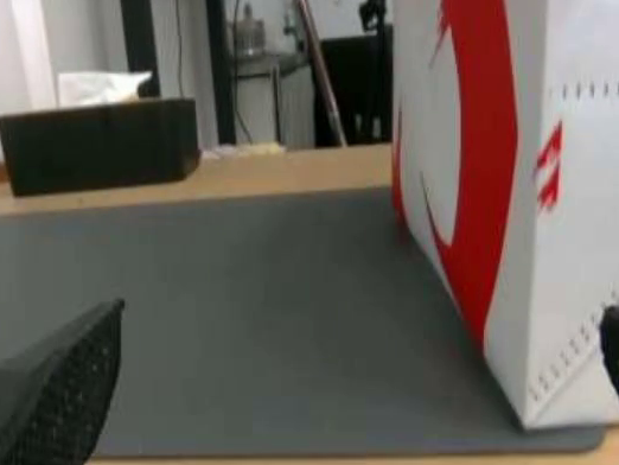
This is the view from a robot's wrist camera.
> Let me check the distance from the spot at pixel (493, 189) to the mat at (251, 316).
A: 265mm B: 438mm C: 160mm
C
> Need the closer of the mat at (251, 316) and the spot at pixel (119, 457) to the camera.
A: the mat at (251, 316) B: the spot at pixel (119, 457)
B
> Camera distance of the spot at pixel (114, 31)?
A: 3646mm B: 6760mm C: 1967mm D: 1061mm
D
